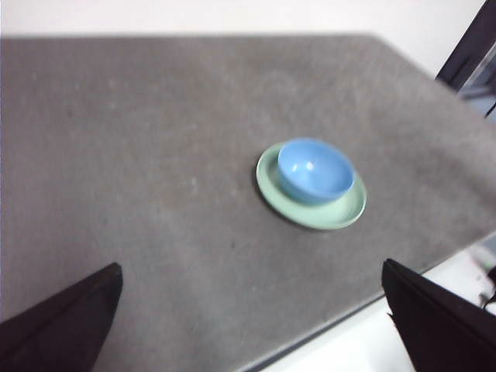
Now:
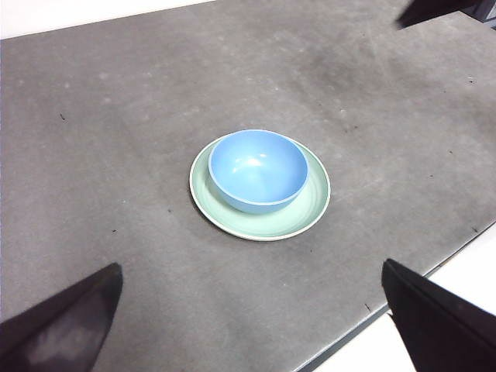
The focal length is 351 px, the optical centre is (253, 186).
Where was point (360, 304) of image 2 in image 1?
[318, 314]
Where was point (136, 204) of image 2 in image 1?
[128, 201]
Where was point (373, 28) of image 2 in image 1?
[358, 81]
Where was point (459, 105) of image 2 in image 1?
[425, 157]
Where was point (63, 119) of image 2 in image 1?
[70, 116]
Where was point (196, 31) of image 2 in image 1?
[202, 58]
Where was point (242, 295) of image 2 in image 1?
[214, 293]
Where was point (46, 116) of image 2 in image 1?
[54, 111]
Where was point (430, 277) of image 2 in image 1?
[381, 300]
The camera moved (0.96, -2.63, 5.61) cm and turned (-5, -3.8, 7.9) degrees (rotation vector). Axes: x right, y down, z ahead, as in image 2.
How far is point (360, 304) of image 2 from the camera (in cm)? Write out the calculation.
In image 1: (318, 314)
Lens distortion: small
Corrected for the turn = (318, 314) rotated by (5, 3.8, -7.9) degrees = (355, 271)
Shift in y = 271 - 304 = -33 px
Pixels from centre = 271 - 186 = 85 px
Depth = (focal length × move down - pixels from centre × move ahead) / shift = (351 × (-2.63) - 85 × 5.61) / (-33) = (-923.13 - 476.85) / (-33) = -1399.98 / (-33) = 42.4 cm
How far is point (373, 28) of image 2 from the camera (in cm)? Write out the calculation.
In image 1: (358, 81)
Lens distortion: small
Corrected for the turn = (358, 81) rotated by (5, 3.8, -7.9) degrees = (369, 28)
Shift in x = 369 - 373 = -4 px, too small to triangulate
Depth ≈ 87.8 cm
